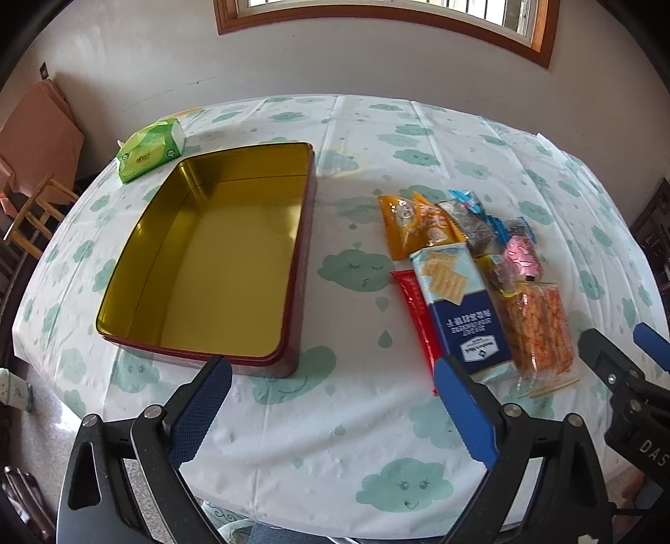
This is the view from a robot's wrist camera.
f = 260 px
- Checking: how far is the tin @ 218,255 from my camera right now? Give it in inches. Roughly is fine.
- 9 inches
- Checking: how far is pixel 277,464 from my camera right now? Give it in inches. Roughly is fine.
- 6 inches
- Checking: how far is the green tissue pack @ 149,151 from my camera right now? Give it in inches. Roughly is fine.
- 13 inches
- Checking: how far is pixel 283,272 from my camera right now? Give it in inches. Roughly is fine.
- 9 inches
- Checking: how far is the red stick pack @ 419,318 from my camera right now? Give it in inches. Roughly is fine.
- 7 inches
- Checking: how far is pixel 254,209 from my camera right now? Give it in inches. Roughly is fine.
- 11 inches
